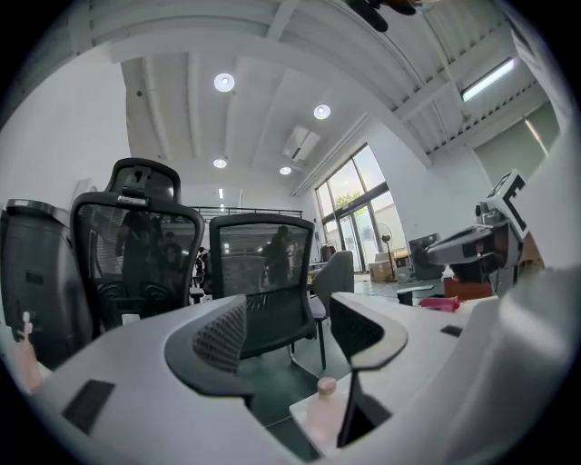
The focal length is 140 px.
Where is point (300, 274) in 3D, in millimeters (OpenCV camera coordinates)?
(56, 233, 693)

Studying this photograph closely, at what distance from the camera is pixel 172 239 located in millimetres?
404

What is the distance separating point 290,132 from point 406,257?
556.4cm

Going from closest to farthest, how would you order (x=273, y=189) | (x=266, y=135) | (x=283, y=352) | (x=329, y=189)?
(x=283, y=352)
(x=266, y=135)
(x=329, y=189)
(x=273, y=189)

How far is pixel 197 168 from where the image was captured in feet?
15.854

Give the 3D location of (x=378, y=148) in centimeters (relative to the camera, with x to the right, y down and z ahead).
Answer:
(275.3, -253.3, 344.1)

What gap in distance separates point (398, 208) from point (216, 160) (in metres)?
6.034

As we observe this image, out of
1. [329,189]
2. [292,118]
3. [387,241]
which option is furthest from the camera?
[329,189]

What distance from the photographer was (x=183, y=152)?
4.285 meters

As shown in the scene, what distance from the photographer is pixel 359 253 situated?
4761 mm

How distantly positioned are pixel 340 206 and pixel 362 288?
11.547ft

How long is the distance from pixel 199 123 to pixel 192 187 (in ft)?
8.306

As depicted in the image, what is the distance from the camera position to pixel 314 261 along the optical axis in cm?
604.9

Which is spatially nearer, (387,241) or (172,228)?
(172,228)

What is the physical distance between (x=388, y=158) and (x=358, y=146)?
1517mm

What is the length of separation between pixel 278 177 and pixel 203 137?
149.64 inches

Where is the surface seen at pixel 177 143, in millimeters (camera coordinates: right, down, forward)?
(-4223, -3298, 3794)

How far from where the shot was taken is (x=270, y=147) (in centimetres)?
520.0

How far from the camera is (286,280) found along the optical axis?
64.6 cm

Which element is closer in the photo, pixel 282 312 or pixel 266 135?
pixel 282 312

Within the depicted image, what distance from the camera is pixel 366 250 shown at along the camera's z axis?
450.5 centimetres

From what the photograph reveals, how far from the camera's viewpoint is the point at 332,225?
590.7 cm

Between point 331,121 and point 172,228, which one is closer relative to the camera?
point 172,228
